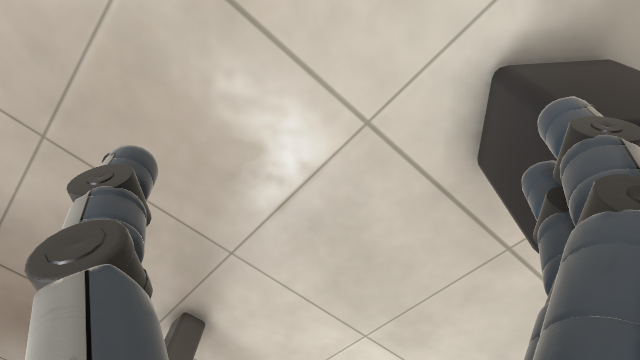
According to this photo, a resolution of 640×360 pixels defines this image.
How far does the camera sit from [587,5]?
1.191 feet

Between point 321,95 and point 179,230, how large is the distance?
12.05 inches

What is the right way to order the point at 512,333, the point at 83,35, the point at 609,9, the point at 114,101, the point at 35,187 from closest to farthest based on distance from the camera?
the point at 609,9, the point at 83,35, the point at 114,101, the point at 35,187, the point at 512,333

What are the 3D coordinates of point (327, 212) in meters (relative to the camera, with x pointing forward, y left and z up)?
(0.517, -0.011, -0.047)

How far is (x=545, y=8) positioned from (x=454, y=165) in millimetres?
194

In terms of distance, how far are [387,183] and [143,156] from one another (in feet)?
1.286

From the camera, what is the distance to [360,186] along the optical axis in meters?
0.491

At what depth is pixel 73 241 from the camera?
0.265ft

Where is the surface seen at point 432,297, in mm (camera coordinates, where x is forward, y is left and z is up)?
(601, -188, -197)

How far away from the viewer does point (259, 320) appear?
65.5 centimetres

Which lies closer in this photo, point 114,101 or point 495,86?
point 495,86

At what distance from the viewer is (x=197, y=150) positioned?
473 mm

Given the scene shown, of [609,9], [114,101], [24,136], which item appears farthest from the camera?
[24,136]

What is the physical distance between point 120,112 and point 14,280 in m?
0.426

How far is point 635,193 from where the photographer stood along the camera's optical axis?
0.066m

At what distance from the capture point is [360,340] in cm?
67.3

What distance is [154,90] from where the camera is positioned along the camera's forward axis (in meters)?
0.432

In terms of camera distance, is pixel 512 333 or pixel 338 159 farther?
pixel 512 333

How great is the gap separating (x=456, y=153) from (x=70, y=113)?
19.37 inches

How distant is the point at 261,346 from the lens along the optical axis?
2.289 ft

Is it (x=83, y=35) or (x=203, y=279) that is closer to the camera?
(x=83, y=35)

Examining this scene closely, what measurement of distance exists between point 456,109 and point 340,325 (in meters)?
0.433

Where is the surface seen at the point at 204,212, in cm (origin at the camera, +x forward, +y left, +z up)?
(52.8, 17.0, -4.8)
